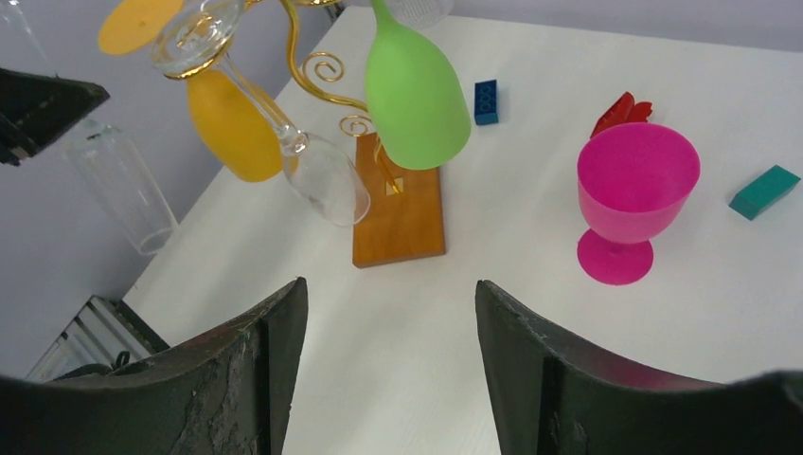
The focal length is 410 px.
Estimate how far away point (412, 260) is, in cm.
52.3
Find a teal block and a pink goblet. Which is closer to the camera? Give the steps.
Teal block: at (771, 187), depth ~ 40.0 cm
Pink goblet: at (639, 160), depth ~ 33.9 cm
Comparison: 33.9 < 40.0
Closer to the camera: pink goblet
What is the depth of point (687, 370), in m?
0.377
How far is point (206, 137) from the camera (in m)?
0.380
